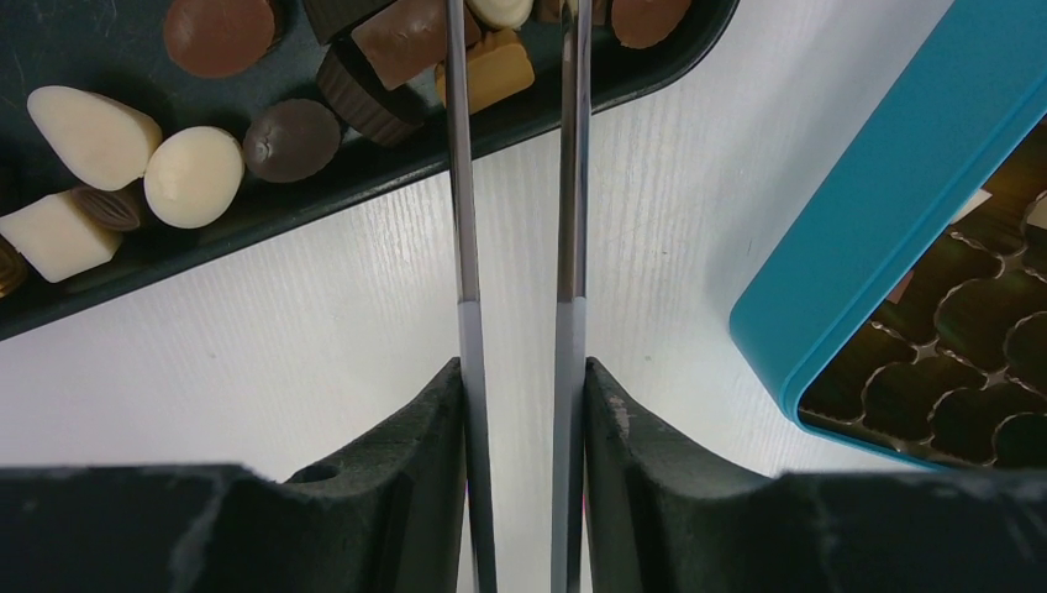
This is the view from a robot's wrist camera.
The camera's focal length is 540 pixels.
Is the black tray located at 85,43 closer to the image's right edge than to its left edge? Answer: no
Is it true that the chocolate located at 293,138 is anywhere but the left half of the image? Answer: no
